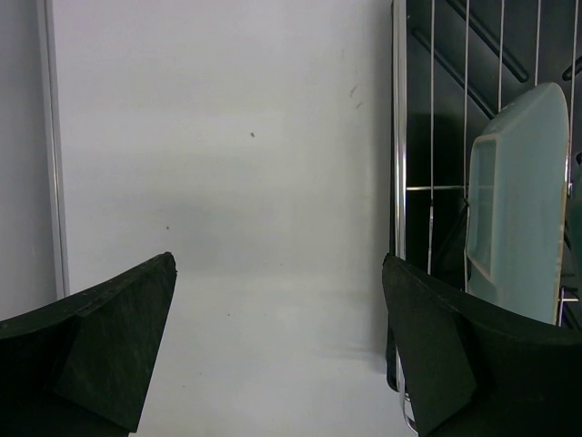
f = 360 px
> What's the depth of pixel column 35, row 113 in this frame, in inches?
17.5 in
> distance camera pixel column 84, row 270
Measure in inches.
17.5 in
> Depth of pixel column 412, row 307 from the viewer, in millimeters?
111 mm
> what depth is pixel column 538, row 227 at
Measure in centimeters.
20.7 cm
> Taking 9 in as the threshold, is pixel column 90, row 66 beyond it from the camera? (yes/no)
yes
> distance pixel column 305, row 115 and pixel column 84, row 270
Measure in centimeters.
33.4 cm
